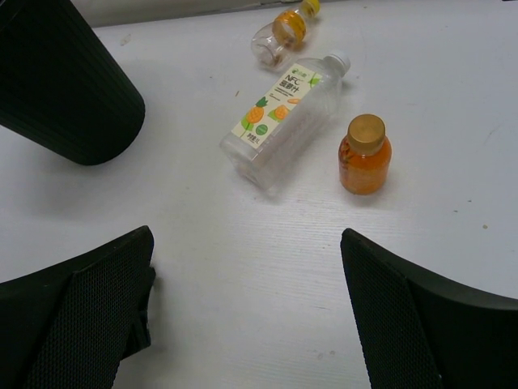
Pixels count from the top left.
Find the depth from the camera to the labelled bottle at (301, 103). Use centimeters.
42.0 cm
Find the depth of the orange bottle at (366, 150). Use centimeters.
34.9 cm
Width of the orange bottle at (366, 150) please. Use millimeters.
60 mm
